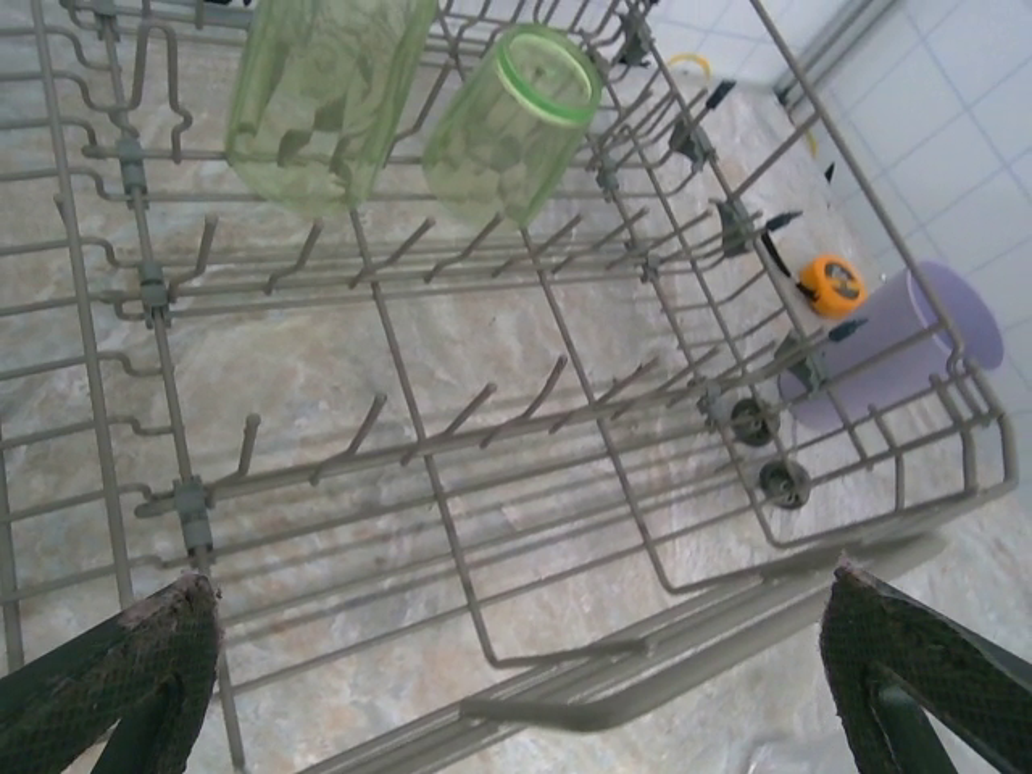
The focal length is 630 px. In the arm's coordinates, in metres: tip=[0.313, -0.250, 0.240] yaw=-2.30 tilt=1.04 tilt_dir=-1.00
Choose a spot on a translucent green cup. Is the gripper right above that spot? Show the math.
Translucent green cup: pixel (507, 137)
Where the gripper would land: (305, 691)
Error right in the image ≈ 0.048 m
Error up in the image ≈ 0.260 m
Image right, in the arm's axes = (cos(yaw), sin(yaw)) = (cos(-2.30), sin(-2.30)) = (-0.666, -0.746)
Image up, in the arm's axes = (-sin(yaw), cos(yaw)) = (0.746, -0.666)
Move = error right · image right + error up · image up = 0.048 · (-0.666, -0.746) + 0.260 · (0.746, -0.666) = (0.162, -0.209) m
New position = tip + move = (0.313, -0.250) + (0.162, -0.209) = (0.475, -0.459) m
Distance to move = √(0.162² + (-0.209)²) = 0.264 m
Lined up (within 0.02 m)? 0.264 ≥ 0.02, so no
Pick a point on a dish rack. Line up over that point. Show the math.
Dish rack: pixel (697, 415)
Where the gripper would land: (305, 691)
Error right in the image ≈ 0.241 m
Error up in the image ≈ 0.185 m
Image right, in the arm's axes = (cos(yaw), sin(yaw)) = (cos(-2.30), sin(-2.30)) = (-0.666, -0.746)
Image up, in the arm's axes = (-sin(yaw), cos(yaw)) = (0.746, -0.666)
Move = error right · image right + error up · image up = 0.241 · (-0.666, -0.746) + 0.185 · (0.746, -0.666) = (-0.022, -0.303) m
New position = tip + move = (0.313, -0.250) + (-0.022, -0.303) = (0.291, -0.553) m
Distance to move = √((-0.022)² + (-0.303)²) = 0.304 m
Lined up already (within 0.02 m)? 0.304 ≥ 0.02, so no
